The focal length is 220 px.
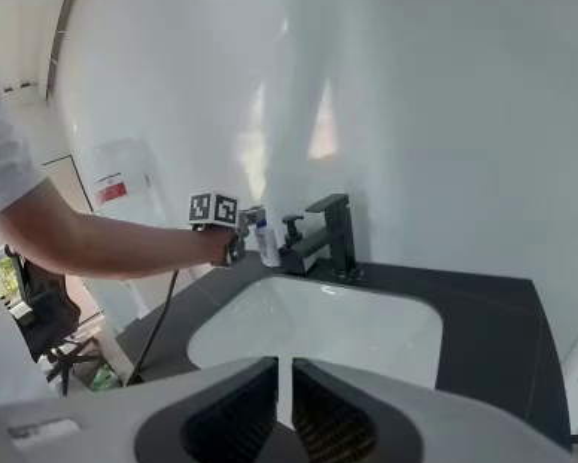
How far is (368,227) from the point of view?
0.495 meters

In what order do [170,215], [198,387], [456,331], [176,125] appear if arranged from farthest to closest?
[170,215] > [176,125] > [456,331] > [198,387]

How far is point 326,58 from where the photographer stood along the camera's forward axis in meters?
0.393

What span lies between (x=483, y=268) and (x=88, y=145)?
7.790 feet

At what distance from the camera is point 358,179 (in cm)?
46.7

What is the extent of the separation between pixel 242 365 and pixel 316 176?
479mm

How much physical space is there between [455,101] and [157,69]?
2.978 feet

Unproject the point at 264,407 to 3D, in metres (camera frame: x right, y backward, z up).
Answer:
(-0.011, -0.082, -0.077)

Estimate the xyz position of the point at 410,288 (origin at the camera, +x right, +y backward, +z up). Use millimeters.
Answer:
(239, -403, -109)

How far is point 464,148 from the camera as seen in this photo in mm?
329

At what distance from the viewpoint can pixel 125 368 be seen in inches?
47.88

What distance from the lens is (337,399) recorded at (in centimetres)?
6.6

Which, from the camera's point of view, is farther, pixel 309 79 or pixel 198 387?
pixel 309 79

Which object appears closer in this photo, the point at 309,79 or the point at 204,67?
the point at 309,79

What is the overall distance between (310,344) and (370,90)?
20.05 inches

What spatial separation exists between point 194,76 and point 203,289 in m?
0.630

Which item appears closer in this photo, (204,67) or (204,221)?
(204,221)

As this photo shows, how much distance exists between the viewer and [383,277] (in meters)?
0.455

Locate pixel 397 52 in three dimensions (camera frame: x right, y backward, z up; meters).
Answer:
(0.192, -0.324, 0.321)

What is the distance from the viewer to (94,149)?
2.457ft

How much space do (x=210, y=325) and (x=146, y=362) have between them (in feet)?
0.493

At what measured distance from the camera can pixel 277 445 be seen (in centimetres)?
19.5

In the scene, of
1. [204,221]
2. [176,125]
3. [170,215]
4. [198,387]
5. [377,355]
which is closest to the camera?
[198,387]
